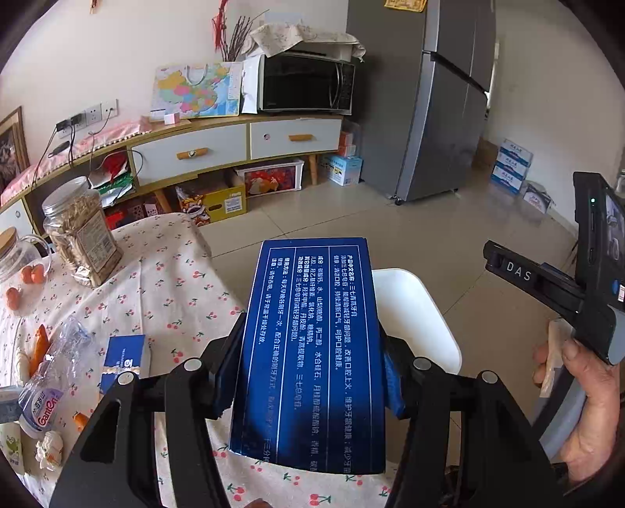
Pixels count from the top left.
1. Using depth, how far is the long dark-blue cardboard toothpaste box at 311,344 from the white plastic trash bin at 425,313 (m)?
~0.348 meters
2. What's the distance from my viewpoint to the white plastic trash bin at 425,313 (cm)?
36.9 centimeters or so.
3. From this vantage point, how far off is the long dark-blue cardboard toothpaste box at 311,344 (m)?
It's roughly 0.090 meters from the lens.
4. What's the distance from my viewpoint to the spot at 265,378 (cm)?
Around 8.3 centimeters.
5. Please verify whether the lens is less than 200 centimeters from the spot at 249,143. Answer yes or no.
yes
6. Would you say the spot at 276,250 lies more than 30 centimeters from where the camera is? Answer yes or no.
no
